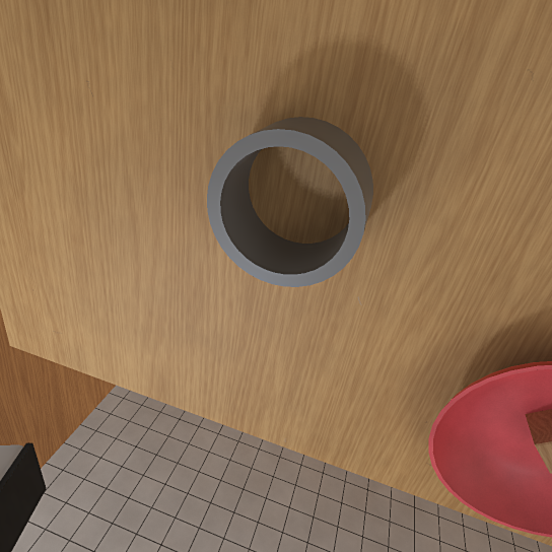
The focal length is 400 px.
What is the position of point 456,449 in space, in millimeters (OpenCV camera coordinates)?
(138, 133, 309)

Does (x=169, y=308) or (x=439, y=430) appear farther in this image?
(x=169, y=308)

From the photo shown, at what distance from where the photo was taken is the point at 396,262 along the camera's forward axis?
0.892 ft

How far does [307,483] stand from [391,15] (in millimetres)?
631

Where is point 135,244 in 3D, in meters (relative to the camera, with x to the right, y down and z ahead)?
(-0.116, -0.026, 0.331)

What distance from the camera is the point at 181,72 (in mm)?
254

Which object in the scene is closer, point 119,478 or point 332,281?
point 332,281

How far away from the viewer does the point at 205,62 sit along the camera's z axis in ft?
0.811

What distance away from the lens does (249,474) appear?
0.634 metres

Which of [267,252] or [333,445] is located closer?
[267,252]

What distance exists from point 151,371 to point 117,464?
1.023 feet

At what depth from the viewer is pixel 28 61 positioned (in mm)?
282

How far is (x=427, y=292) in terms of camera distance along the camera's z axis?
0.904 ft

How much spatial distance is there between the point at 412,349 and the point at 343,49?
8.17 inches

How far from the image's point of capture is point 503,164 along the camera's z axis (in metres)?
0.226

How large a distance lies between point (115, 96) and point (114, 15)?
48mm

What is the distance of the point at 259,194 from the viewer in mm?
278

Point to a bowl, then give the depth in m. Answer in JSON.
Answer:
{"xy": [500, 447], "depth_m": 0.314}
